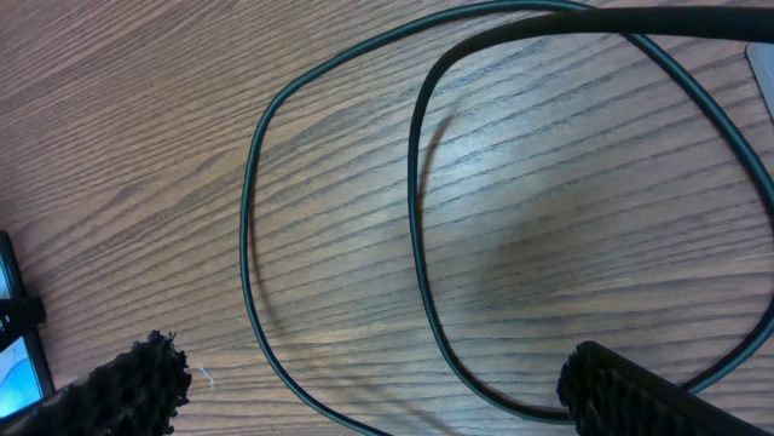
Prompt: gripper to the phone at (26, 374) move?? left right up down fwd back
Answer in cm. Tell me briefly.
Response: About 27.6 cm to the left, 16.4 cm down and 14.8 cm forward.

